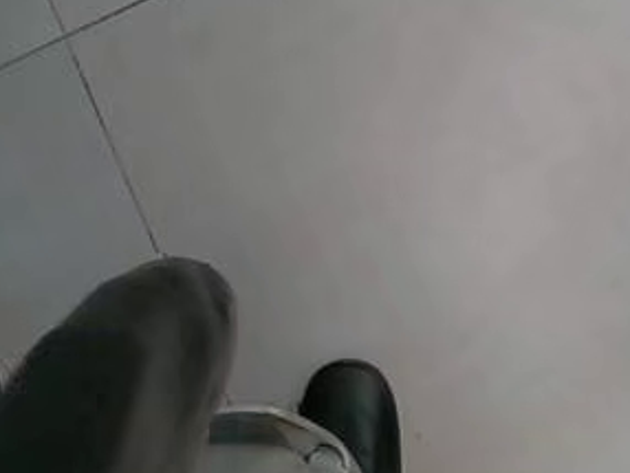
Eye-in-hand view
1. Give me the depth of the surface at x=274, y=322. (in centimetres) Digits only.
64.0
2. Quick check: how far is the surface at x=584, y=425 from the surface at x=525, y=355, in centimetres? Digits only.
6.4
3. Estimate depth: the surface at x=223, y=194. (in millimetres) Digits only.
644
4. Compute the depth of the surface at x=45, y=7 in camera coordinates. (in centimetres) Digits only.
66.0
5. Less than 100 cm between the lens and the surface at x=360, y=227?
Yes.
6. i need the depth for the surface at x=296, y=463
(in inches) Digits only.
12.5
